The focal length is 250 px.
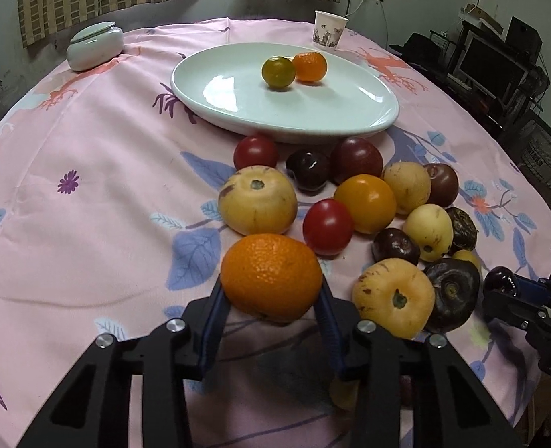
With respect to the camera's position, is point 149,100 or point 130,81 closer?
point 149,100

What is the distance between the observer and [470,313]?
4.08 inches

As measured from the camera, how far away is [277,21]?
532 millimetres

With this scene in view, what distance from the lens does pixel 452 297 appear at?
0.357 feet

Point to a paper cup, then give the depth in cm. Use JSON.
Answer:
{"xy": [329, 29], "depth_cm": 37.6}

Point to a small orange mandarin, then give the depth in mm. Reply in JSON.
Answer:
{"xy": [310, 67], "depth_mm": 254}

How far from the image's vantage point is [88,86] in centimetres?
26.1

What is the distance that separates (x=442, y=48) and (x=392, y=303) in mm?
1617

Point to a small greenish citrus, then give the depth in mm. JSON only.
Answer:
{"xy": [278, 73], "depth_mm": 234}

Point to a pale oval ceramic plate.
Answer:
(230, 110)

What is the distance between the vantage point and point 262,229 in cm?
13.3

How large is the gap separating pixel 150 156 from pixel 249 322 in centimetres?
15.0

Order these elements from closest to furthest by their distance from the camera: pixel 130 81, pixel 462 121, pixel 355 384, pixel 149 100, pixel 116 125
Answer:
pixel 355 384
pixel 116 125
pixel 149 100
pixel 130 81
pixel 462 121

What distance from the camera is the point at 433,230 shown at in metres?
0.131

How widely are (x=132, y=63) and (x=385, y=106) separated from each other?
0.408m

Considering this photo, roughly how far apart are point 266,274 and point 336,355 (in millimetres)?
40

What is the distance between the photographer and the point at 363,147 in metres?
0.163

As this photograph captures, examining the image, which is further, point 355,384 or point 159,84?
point 159,84

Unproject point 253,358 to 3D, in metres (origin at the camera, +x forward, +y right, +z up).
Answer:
(0.107, -0.010, -0.066)

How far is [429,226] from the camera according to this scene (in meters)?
0.132

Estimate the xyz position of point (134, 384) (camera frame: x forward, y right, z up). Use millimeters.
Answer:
(86, -67, -79)

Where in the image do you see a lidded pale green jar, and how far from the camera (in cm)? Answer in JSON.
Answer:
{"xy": [96, 46], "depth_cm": 29.2}
